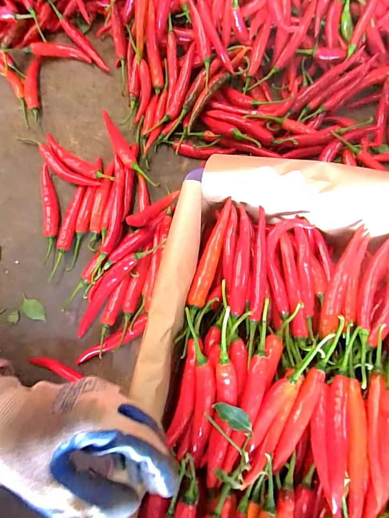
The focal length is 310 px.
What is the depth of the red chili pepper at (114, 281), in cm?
41.8
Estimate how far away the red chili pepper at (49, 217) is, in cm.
46.8
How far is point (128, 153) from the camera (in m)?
0.471
